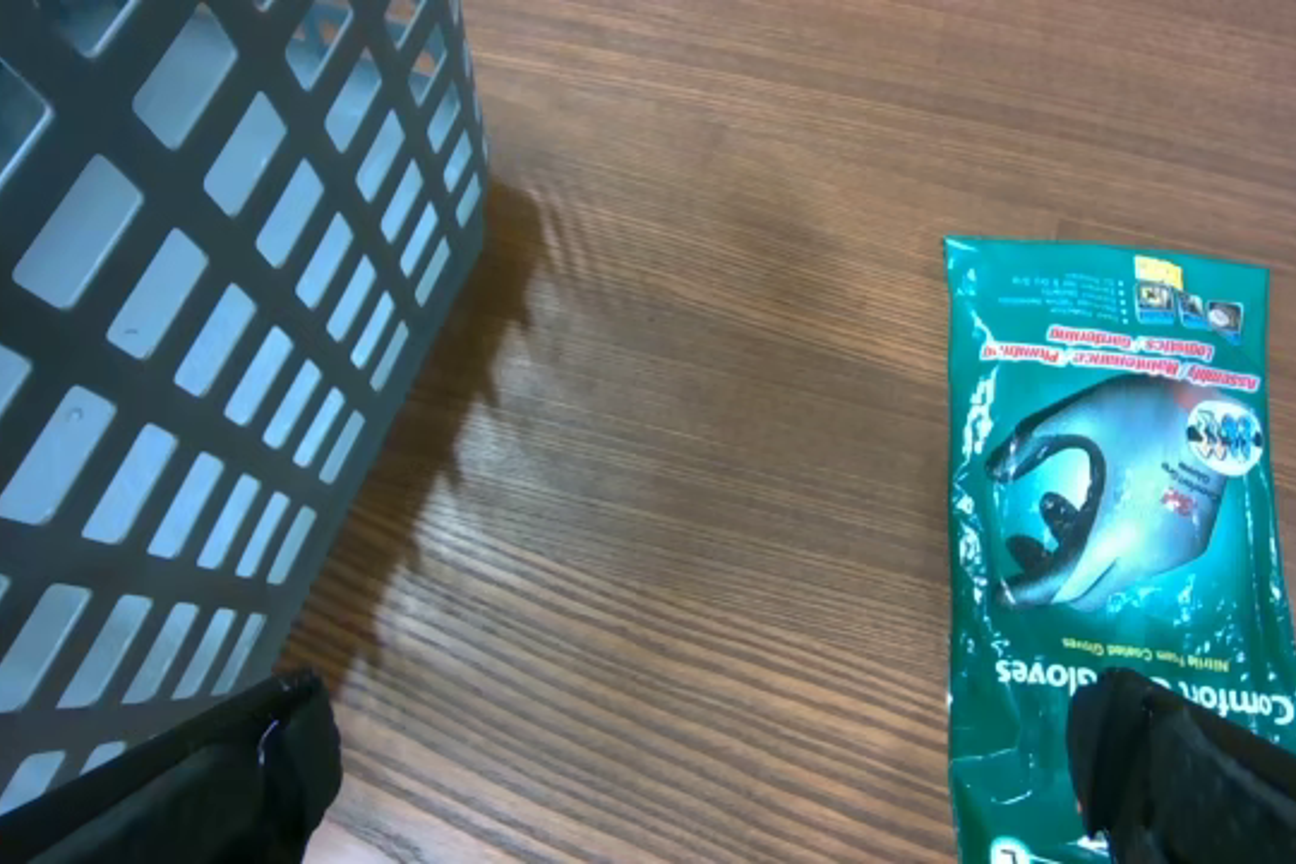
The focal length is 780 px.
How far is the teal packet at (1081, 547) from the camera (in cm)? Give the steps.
Physical span ≈ 12.6 cm
Opposite edges: (952, 551), (1279, 543)
Span in pixels = √((1279 − 952)² + (551 − 543)²) = 327 px
Distance from the camera = focal length × physical span ÷ span in pixels = 780 × 12.6 ÷ 327 = 30.1 cm
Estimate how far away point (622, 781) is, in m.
0.281
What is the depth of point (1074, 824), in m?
0.262
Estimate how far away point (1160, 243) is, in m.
0.359
